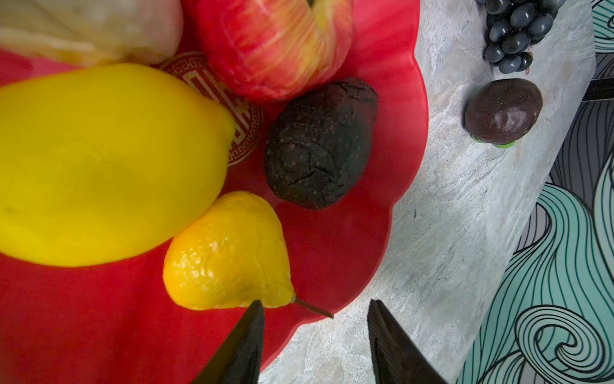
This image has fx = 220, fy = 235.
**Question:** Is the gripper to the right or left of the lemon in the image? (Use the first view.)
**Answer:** Right.

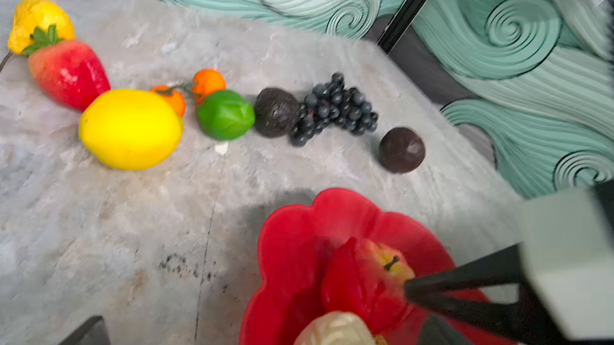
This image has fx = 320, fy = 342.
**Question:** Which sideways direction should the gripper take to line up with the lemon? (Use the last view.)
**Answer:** Left.

